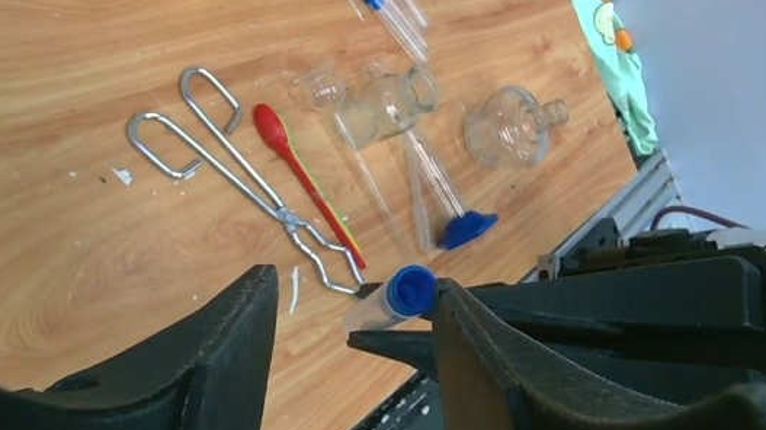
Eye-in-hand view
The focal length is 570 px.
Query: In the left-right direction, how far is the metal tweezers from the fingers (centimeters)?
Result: Left: 5.8 cm
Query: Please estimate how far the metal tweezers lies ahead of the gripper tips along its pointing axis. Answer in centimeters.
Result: 17.6 cm
